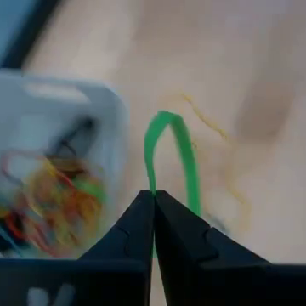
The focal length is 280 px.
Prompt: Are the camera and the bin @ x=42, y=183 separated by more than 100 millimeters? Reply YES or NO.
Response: YES

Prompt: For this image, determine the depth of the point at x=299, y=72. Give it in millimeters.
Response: Close to 305 millimeters.

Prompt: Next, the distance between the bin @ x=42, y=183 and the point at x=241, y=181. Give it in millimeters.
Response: Estimated: 191 millimeters.

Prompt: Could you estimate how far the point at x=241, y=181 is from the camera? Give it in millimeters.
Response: Estimated at 276 millimeters.

